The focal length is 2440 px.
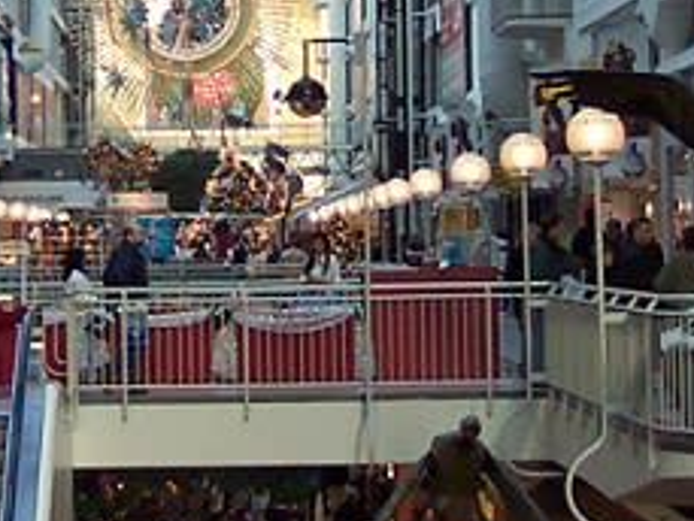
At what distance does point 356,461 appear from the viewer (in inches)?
795

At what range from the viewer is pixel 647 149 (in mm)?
36176

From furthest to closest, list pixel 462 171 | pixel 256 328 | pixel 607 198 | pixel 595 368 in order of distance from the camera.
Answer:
pixel 607 198 > pixel 462 171 > pixel 256 328 > pixel 595 368

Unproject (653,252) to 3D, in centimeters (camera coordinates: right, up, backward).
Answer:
(232, 6, -1890)

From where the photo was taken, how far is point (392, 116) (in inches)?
2931

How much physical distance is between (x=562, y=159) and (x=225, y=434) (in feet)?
64.5

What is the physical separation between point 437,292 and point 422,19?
47.1 metres

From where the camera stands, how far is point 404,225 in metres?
68.2

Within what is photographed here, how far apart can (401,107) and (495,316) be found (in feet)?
171

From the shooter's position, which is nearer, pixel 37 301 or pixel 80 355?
pixel 80 355

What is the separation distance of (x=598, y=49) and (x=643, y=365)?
86.2ft

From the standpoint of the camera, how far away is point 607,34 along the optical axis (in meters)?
40.4

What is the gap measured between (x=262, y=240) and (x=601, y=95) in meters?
53.3

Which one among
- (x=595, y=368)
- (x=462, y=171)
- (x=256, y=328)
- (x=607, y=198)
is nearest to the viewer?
(x=595, y=368)

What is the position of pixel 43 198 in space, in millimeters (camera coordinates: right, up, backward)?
(-9836, 2025, -78977)

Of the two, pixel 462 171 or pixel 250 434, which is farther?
pixel 462 171

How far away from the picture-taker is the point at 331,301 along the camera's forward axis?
67.2 feet

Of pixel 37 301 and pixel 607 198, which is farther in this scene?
pixel 607 198

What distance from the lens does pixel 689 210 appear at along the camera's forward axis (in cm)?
3302

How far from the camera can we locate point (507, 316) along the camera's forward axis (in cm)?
2025

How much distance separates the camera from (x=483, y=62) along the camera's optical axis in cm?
5012

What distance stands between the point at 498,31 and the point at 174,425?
2728cm

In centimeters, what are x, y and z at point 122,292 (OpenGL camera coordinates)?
(-186, -26, -2020)
